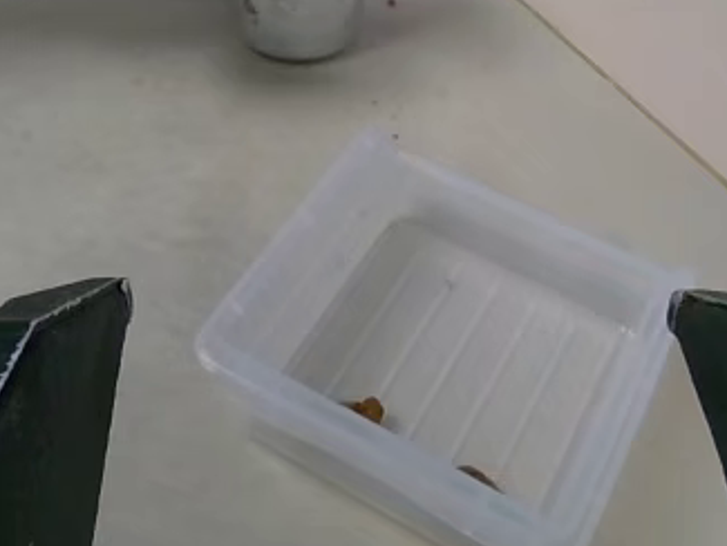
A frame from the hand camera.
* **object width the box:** 12 cm
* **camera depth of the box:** 25 cm
